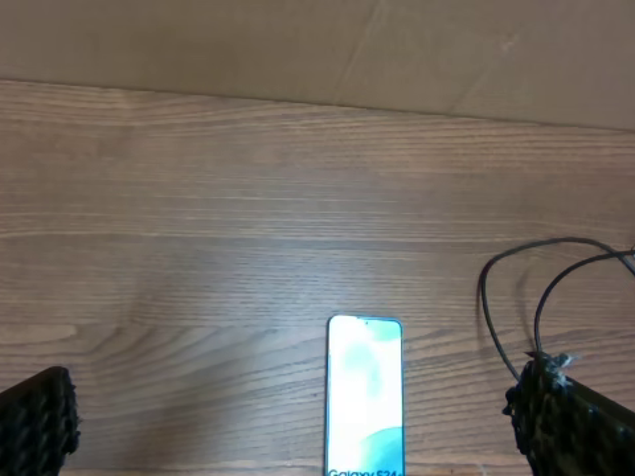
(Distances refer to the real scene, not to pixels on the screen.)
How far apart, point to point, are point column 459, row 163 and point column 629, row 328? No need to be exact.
Around 27 centimeters.
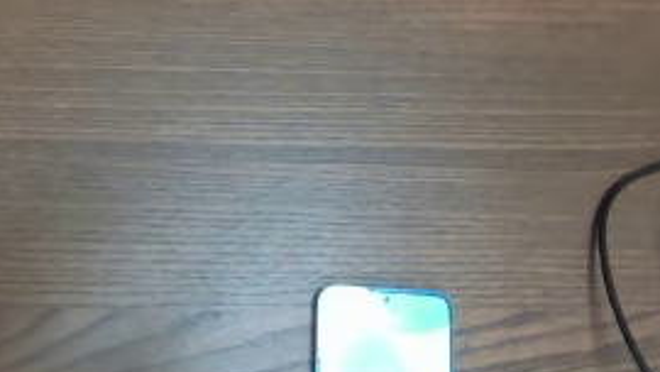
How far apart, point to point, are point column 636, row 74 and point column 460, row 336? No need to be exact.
Around 21 centimeters.
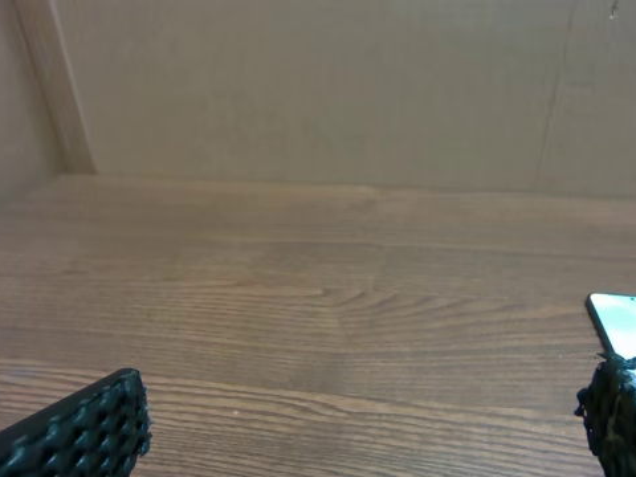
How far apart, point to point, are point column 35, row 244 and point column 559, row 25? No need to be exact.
Around 66 centimeters.
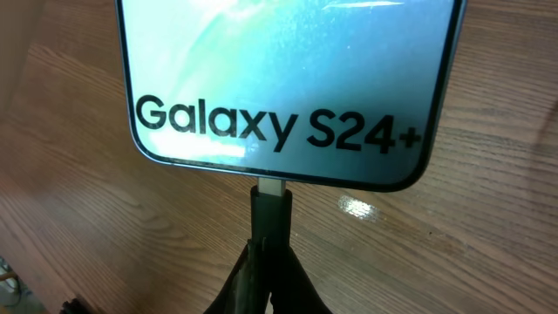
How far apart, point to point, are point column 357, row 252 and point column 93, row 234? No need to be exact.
Around 43 centimeters.
